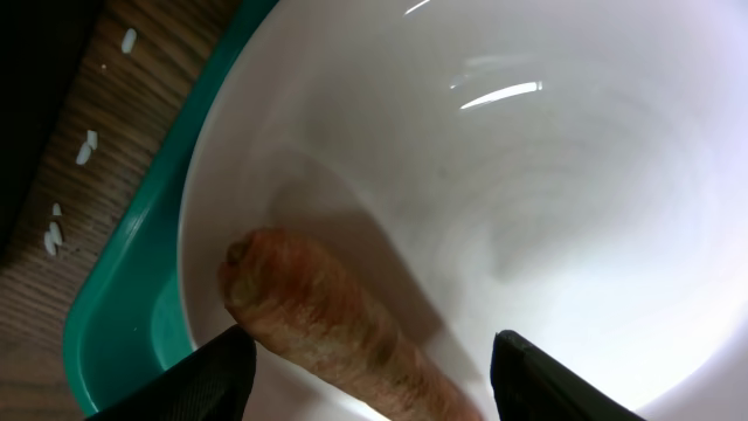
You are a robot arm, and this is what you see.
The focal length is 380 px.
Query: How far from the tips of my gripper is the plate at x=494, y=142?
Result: 0.060 meters
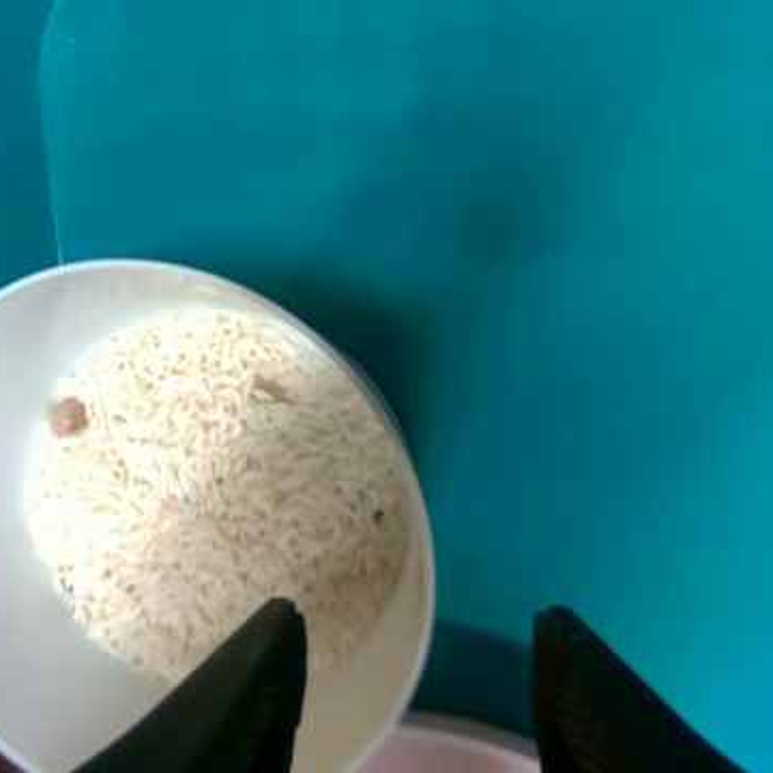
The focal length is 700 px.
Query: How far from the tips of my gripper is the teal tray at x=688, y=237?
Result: 0.112 meters
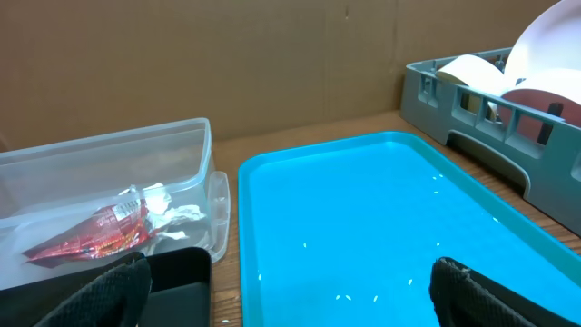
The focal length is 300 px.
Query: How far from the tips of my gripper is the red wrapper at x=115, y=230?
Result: 0.271 meters
